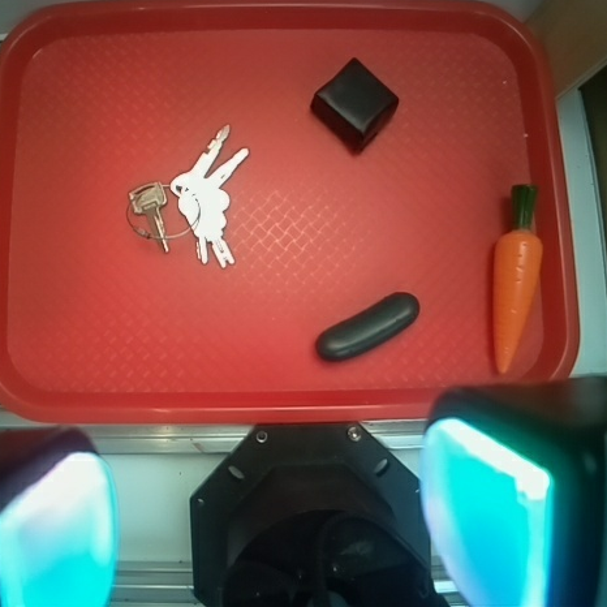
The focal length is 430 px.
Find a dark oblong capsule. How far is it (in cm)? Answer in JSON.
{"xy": [367, 326], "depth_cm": 28.7}
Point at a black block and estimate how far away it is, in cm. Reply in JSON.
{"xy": [354, 102], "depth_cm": 29.4}
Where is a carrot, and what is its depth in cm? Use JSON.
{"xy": [515, 285], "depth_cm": 29.0}
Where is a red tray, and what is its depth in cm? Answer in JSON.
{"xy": [268, 374], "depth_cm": 29.8}
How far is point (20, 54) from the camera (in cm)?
30.6
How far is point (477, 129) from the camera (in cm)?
31.5
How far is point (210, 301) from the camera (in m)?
0.302
